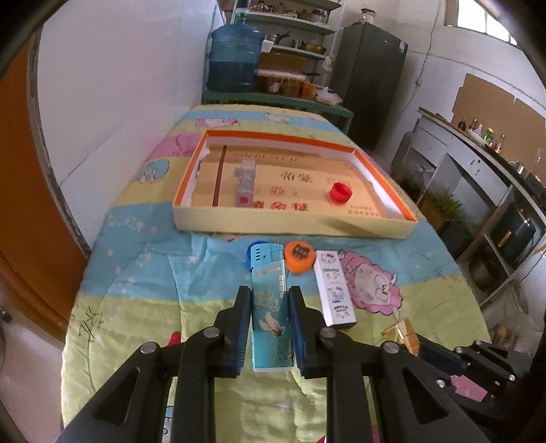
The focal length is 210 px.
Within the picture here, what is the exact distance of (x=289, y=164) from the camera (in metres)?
0.329

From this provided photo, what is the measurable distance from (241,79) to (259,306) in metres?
1.095

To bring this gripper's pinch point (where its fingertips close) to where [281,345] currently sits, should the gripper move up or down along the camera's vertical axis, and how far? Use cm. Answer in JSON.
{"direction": "down", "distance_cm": 2.3}

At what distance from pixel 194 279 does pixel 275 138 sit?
0.980 ft

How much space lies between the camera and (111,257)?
0.537 feet

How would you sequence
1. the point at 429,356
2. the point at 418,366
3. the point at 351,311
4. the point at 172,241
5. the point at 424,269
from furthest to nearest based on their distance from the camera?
the point at 424,269 > the point at 172,241 > the point at 351,311 > the point at 429,356 > the point at 418,366

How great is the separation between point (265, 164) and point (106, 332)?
30.5 centimetres

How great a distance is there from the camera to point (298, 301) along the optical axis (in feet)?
0.333

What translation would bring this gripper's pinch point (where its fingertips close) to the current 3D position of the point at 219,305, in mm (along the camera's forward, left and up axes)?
(24, 40, -18)

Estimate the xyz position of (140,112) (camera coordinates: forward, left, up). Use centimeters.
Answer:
(25.2, 21.7, 20.8)

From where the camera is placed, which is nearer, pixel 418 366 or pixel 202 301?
pixel 418 366

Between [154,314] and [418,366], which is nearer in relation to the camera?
[418,366]

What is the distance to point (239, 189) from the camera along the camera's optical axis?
22.9cm

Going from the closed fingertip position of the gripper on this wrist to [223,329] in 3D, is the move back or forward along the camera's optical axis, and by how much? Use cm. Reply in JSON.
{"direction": "back", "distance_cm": 4.9}

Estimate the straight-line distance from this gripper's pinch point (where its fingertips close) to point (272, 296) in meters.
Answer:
0.011

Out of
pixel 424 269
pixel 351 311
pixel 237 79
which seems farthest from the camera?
pixel 237 79

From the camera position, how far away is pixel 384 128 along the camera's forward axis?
1878 mm

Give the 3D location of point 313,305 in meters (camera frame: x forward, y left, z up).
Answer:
(0.169, -0.036, -0.057)

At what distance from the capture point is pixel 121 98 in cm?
18.5

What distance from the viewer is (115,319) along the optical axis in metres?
0.125

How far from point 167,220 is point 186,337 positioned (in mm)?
127

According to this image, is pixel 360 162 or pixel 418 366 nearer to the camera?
pixel 418 366

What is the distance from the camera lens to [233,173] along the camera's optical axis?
278 mm

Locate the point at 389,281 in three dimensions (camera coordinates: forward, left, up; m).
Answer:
(0.198, -0.129, -0.048)

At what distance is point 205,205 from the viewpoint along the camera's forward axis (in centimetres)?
23.3

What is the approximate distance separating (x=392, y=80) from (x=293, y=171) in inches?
88.72

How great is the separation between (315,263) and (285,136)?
0.268 meters
